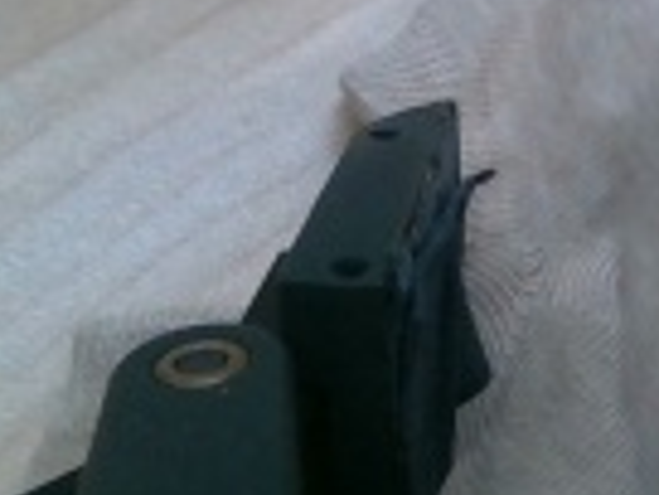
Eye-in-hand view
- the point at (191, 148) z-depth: 12.8 cm
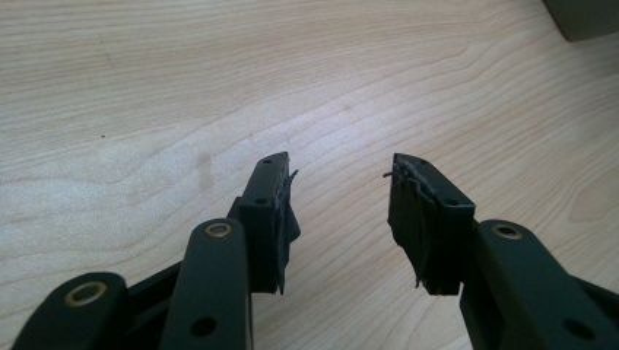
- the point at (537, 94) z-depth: 22.5 cm
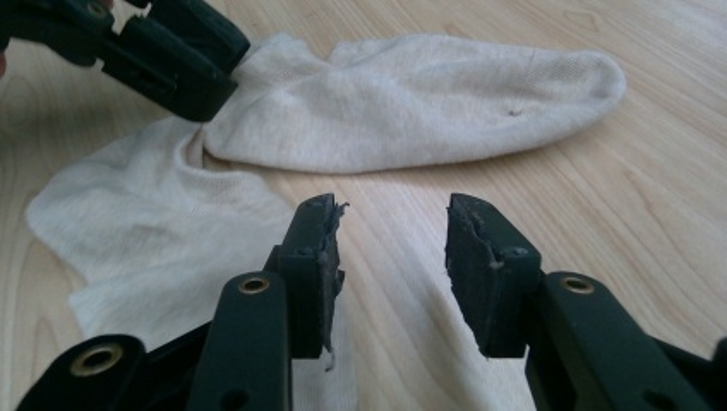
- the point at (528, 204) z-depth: 14.5 cm
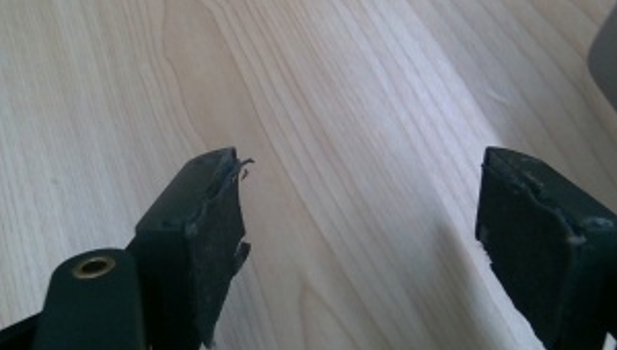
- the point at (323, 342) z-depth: 12.7 cm
